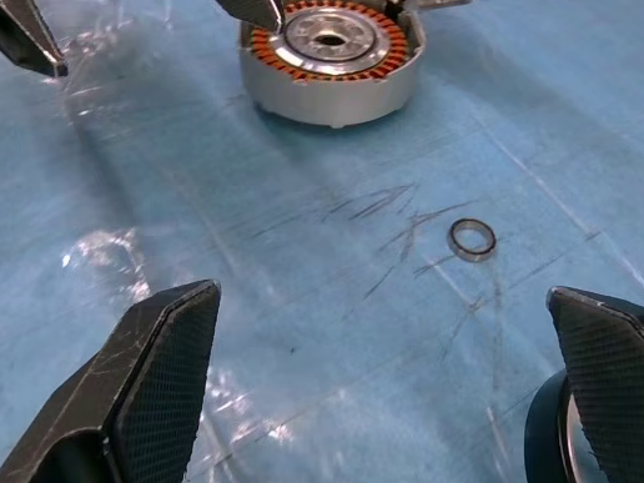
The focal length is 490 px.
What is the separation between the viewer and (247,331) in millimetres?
177

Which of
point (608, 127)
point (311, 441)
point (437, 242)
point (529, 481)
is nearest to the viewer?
point (529, 481)

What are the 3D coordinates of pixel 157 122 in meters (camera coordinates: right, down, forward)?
(-0.081, -0.059, 0.245)

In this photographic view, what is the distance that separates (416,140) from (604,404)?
6.93 inches

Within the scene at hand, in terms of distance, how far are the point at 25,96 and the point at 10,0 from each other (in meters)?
0.145

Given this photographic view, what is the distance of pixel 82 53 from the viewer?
275 millimetres

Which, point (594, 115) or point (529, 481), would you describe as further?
point (594, 115)

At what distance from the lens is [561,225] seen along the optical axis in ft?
0.708

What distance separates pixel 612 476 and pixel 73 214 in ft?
0.674

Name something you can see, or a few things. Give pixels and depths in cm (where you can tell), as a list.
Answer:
- small metal ring (471,240)
- motor housing (331,58): 22.5 cm

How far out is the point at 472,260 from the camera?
0.656 ft

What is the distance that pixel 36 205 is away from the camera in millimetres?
210

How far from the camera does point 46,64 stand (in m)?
0.130

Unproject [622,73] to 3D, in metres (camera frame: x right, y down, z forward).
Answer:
(0.178, -0.100, 0.287)

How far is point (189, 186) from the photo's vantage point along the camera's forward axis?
0.220 metres

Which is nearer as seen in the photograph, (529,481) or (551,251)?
(529,481)

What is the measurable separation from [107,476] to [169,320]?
0.083 feet

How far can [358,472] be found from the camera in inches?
5.96
